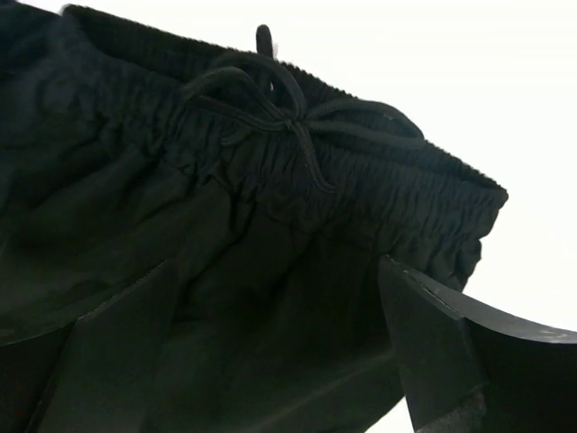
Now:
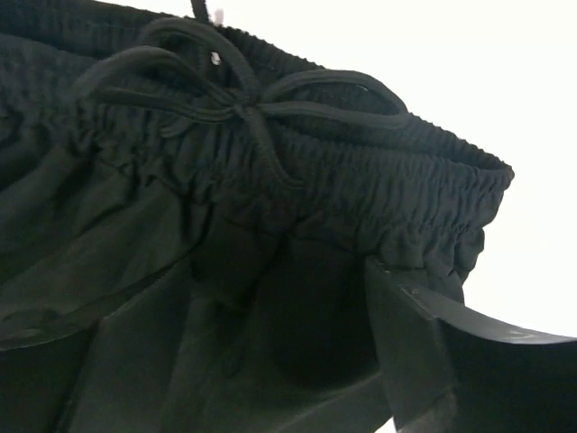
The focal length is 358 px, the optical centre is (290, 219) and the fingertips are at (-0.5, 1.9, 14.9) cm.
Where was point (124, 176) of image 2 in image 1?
[185, 175]
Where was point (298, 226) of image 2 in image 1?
[327, 226]
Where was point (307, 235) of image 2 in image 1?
[334, 235]
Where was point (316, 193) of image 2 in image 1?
[345, 198]
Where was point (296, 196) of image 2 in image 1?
[328, 199]
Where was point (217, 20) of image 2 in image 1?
[274, 55]
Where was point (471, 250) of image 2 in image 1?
[470, 257]
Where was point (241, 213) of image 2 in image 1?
[280, 211]
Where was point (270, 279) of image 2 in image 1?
[303, 270]
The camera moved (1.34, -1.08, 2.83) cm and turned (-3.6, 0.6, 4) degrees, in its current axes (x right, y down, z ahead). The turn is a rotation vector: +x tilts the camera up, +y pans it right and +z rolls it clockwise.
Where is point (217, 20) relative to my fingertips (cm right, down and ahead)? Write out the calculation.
Match in image 1: (274, 55)
Lens distortion: small
Without the rotation = (274, 55) rotated by (3.6, -0.6, -4) degrees = (257, 29)
Parallax in x = 257 - 217 = 40 px
Pixels from centre = 257 - 290 = -33 px
Depth = (focal length * move right - pixels from centre * move ahead) / parallax = (358 * 1.34 - (-33) * 2.83) / 40 = (479.72 - (-93.39)) / 40 = 573.11 / 40 = 14.3 cm
Right of the camera = (x - centre x) * depth / focal length = (217 - 290) * 14.3 / 358 = -2.9 cm
Down from the camera = (y - centre y) * depth / focal length = (20 - 219) * 14.3 / 358 = -7.9 cm
From the fingertips = (right, down, depth) - fingertips = (-2.9, -7.9, 14.3) - (-0.5, 1.9, 14.9) = (-2.4, -9.8, -0.6) cm
Would closing now pinch that exact spot? no
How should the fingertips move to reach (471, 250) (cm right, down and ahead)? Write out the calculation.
Match in image 1: (470, 257)
Lens distortion: small
Without the rotation = (470, 257) rotated by (3.6, -0.6, -4) degrees = (466, 222)
Parallax in y = 222 - 250 = -28 px
Pixels from centre = 222 - 219 = 3 px
Depth = (focal length * move down - pixels from centre * move ahead) / parallax = (358 * (-1.08) - 3 * 2.83) / (-28) = (-386.64 - 8.49) / (-28) = -395.13 / (-28) = 14.1 cm
Right of the camera = (x - centre x) * depth / focal length = (471 - 290) * 14.1 / 358 = 7.1 cm
Down from the camera = (y - centre y) * depth / focal length = (250 - 219) * 14.1 / 358 = 1.2 cm
From the fingertips = (right, down, depth) - fingertips = (7.1, 1.2, 14.1) - (-0.5, 1.9, 14.9) = (7.6, -0.7, -0.8) cm
Would closing now pinch that exact spot? no
